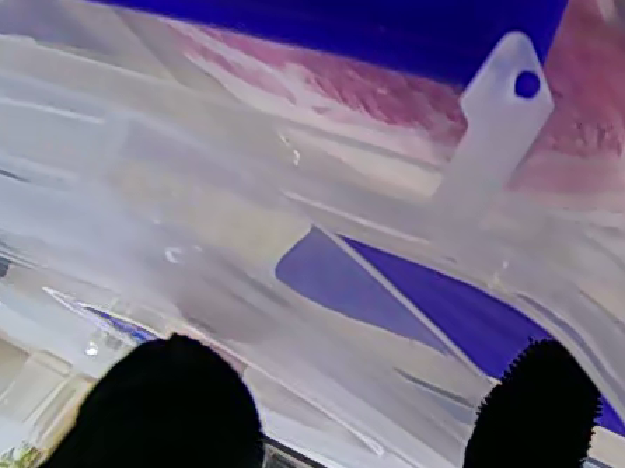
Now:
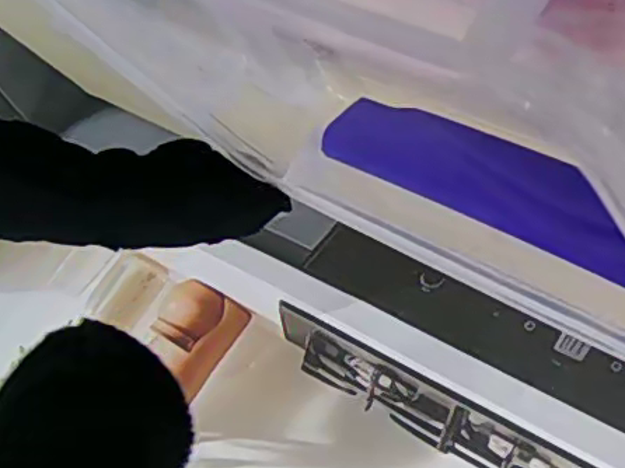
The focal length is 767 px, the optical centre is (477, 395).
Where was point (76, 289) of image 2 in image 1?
[21, 414]
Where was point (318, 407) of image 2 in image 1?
out of view
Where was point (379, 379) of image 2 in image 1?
out of view
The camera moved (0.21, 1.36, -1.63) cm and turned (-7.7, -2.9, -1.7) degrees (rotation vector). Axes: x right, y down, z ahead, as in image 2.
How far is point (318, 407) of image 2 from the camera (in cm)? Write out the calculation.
In image 1: out of view, so can't triangulate
Estimated depth ≈ 65.4 cm
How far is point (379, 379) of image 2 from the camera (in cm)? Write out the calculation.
In image 1: out of view, so can't triangulate
Estimated depth ≈ 62.1 cm
